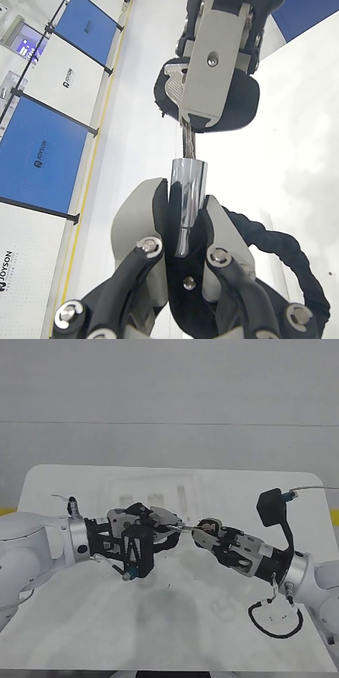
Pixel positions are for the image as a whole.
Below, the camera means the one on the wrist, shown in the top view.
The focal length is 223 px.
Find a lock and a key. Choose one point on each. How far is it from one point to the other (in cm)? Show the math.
Lock: at (189, 201), depth ≈ 10.7 cm
Key: at (189, 144), depth ≈ 11.4 cm
Difference across the image ≈ 2.9 cm
Depth difference = 11.4 − 10.7 = 0.7 cm
Distance = √(difference across the image² + depth difference²) = √(2.9² + 0.7²) = 3.0 cm
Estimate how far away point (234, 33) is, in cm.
9.4
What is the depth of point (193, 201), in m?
0.108
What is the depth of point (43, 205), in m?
2.757
